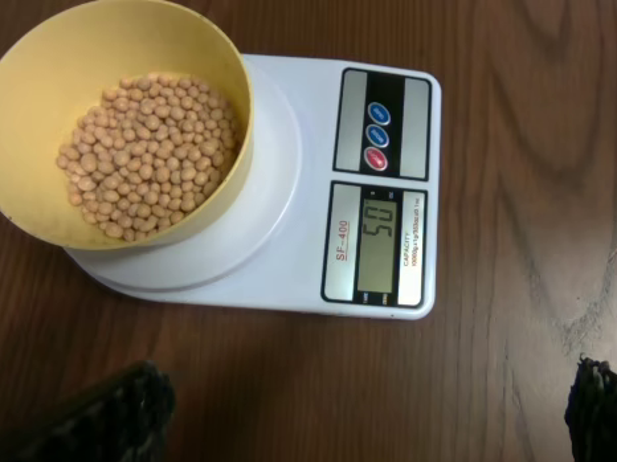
On the image's horizontal axis, does the white scale located at 319,245 fall left or right of the yellow bowl located at 110,40?
Answer:
Right
For the yellow bowl located at 110,40 to end up at the display, does it shift right or left?
Answer:
Right
To get to the yellow bowl located at 110,40, what vertical direction in the photo does the white scale located at 319,245 need to move in?
Answer:
Up
To land on the yellow bowl located at 110,40, should the display move up or down on screen?
Answer:
Up
